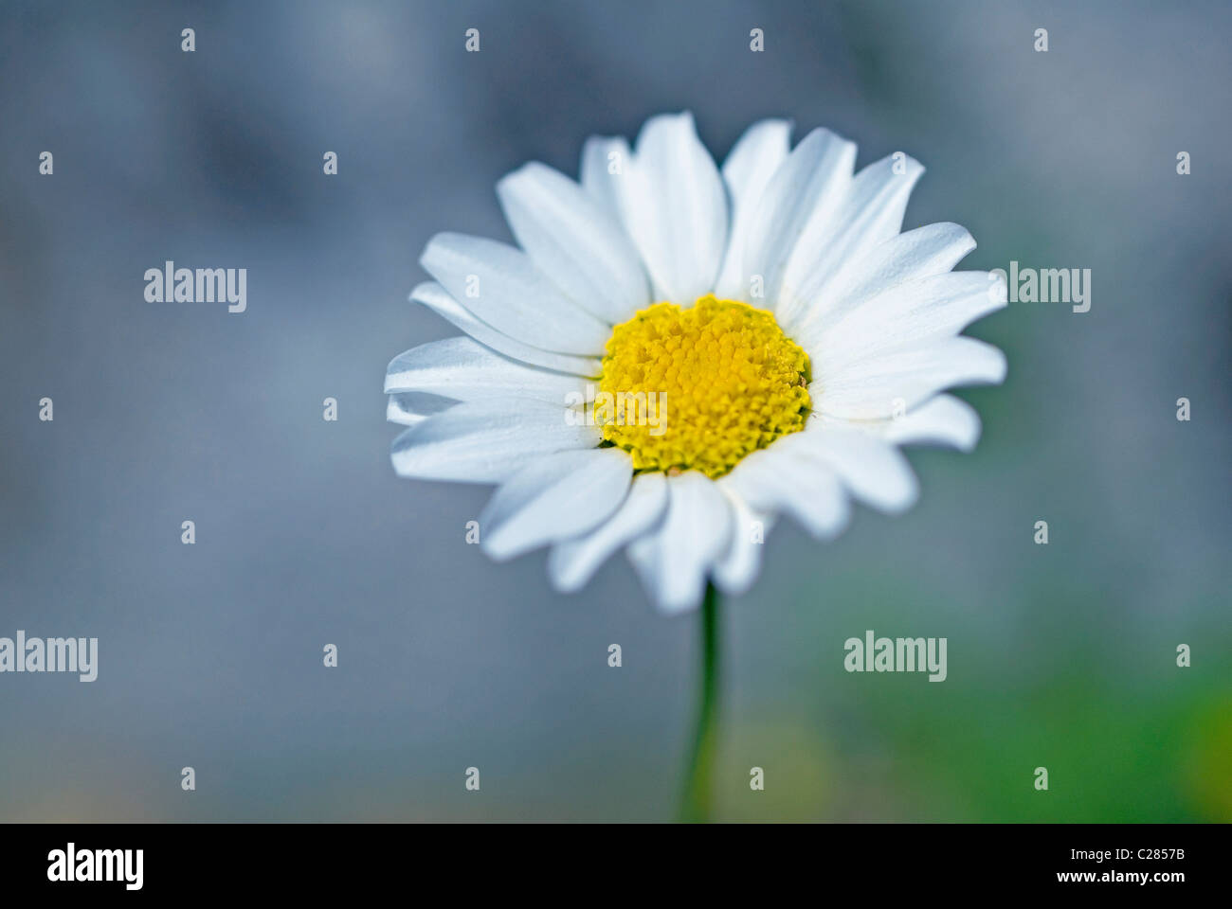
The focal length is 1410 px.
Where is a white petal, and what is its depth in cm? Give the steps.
Location: (487, 440)
Edges: (390, 454), (598, 428)
Apparent size = √((598 − 390)² + (454 − 428)²) = 210 px
Actual size ≈ 1.3 cm
Distance = focal length × actual size ÷ apparent size = 1410 × 1.3 ÷ 210 = 8.7 cm
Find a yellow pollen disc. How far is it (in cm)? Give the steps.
Location: (701, 384)
Edges: (595, 401), (807, 369)
Apparent size = √((807 − 595)² + (401 − 369)²) = 214 px
Actual size ≈ 1.4 cm
Distance = focal length × actual size ÷ apparent size = 1410 × 1.4 ÷ 214 = 9.2 cm
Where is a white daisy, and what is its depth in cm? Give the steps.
Location: (706, 345)
Edges: (390, 418), (1002, 286)
Apparent size = √((1002 − 390)² + (418 − 286)²) = 626 px
Actual size ≈ 4.1 cm
Distance = focal length × actual size ÷ apparent size = 1410 × 4.1 ÷ 626 = 9.2 cm
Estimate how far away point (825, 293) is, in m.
0.095
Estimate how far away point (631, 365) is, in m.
0.095
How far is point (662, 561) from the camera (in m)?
0.079
